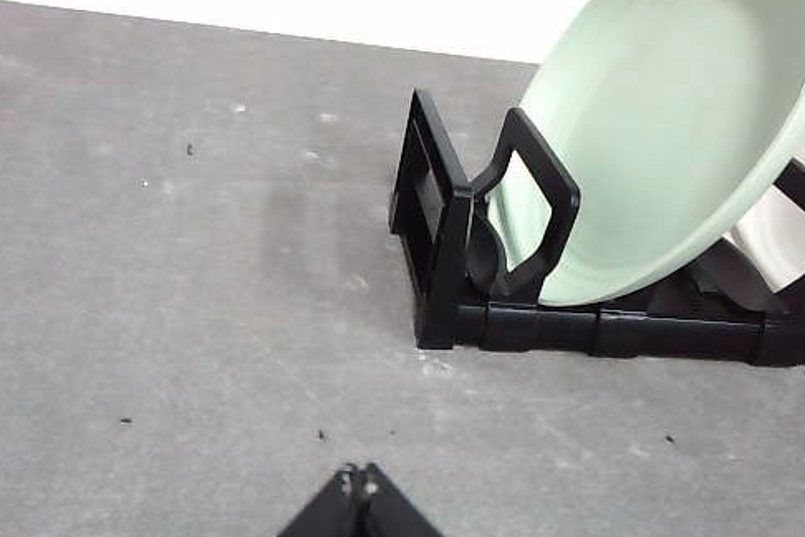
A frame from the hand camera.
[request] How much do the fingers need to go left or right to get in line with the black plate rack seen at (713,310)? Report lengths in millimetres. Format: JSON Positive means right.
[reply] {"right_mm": 179}
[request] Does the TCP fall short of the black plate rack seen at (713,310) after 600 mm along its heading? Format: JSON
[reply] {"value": false}
